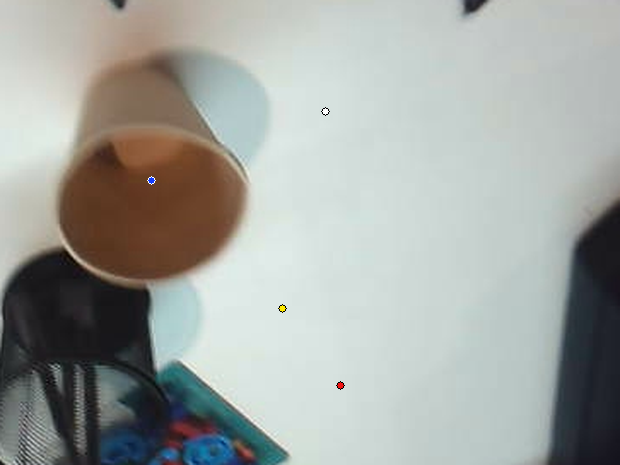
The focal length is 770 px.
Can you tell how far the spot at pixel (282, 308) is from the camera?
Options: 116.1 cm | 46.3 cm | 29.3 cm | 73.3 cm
46.3 cm
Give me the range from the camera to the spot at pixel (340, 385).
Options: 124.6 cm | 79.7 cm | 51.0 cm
51.0 cm
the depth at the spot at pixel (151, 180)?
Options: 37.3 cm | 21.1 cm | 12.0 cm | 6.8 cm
37.3 cm
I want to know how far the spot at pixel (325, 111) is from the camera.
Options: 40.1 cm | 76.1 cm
40.1 cm
